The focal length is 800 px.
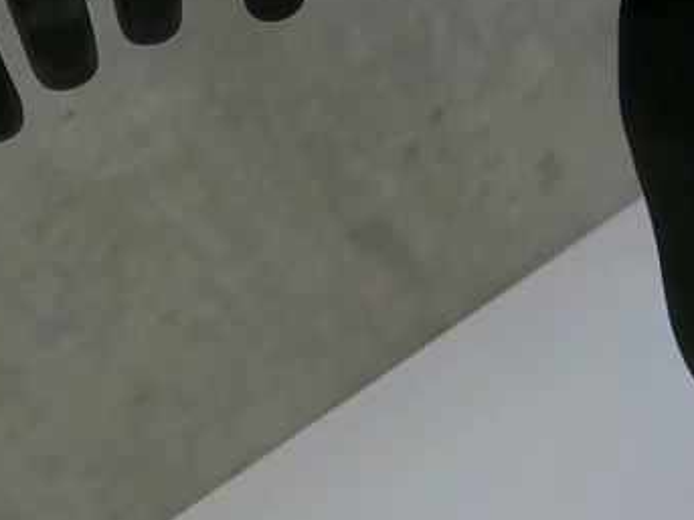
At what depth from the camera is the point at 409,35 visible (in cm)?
70.3

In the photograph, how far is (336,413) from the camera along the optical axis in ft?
2.181

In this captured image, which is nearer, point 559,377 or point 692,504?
point 692,504

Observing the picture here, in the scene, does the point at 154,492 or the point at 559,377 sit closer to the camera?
the point at 559,377

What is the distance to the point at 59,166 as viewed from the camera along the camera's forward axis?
60.7cm

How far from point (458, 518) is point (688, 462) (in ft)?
0.388

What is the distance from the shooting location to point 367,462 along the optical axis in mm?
539

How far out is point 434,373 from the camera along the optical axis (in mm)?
629

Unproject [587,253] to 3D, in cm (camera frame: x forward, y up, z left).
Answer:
(70.4, 0.4, -20.8)

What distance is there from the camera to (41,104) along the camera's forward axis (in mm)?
602

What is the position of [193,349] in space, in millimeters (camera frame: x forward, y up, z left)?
(642, -73, 126)

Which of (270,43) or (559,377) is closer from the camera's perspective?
(559,377)

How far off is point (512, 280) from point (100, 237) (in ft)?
1.206

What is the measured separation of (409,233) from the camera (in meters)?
0.704

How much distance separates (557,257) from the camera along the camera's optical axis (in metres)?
0.746

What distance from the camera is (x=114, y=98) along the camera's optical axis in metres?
0.621

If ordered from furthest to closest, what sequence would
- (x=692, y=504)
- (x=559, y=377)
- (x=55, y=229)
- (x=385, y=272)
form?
(x=385, y=272) → (x=55, y=229) → (x=559, y=377) → (x=692, y=504)

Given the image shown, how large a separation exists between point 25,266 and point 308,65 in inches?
11.08

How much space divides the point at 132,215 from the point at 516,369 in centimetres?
31.6

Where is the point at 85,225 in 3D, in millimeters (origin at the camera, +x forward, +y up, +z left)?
(613, 27, 204)

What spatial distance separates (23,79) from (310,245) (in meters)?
0.260

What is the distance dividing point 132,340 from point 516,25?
43.8cm

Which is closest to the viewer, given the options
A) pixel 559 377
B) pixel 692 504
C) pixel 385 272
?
pixel 692 504
